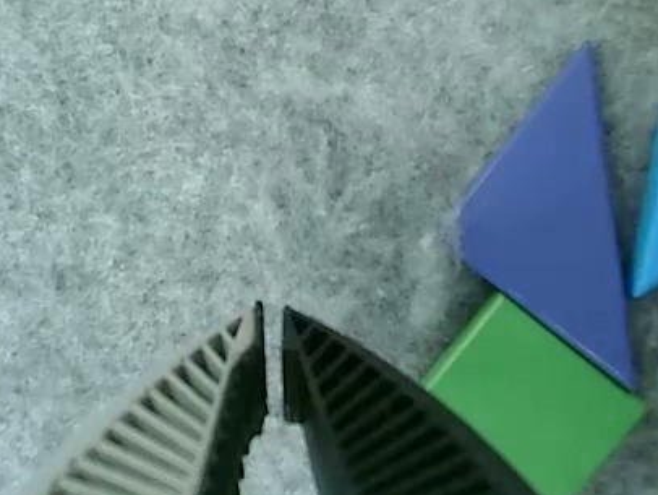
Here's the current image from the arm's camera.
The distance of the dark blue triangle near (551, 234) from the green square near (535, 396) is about 3 cm.
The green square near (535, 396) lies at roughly 14 cm from the camera.
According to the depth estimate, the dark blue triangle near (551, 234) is 14 cm from the camera.
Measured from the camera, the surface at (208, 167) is 15 cm away.
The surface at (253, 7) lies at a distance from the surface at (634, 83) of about 8 cm.
